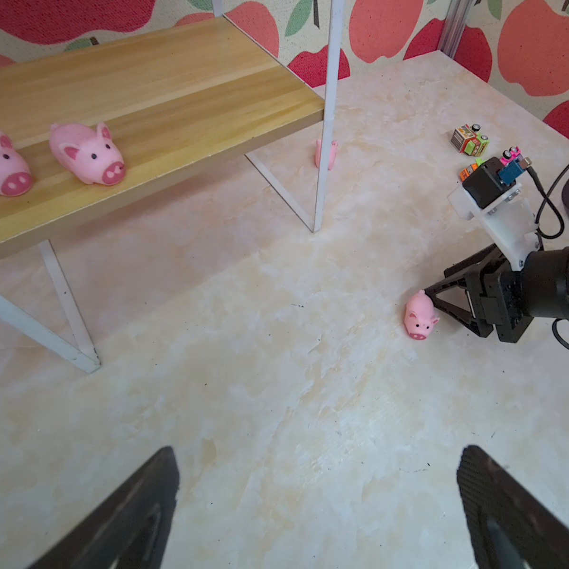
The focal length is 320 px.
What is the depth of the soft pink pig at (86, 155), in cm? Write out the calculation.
Physical span ~ 3.6 cm
Endpoints: (86, 126), (87, 183)
Span in pixels = sqrt((87 - 86)**2 + (183 - 126)**2) = 57 px
Depth = focal length * physical span / span in pixels = 320 * 3.6 / 57 = 20.2 cm
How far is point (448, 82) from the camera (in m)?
0.66
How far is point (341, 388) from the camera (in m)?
0.32
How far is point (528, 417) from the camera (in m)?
0.32
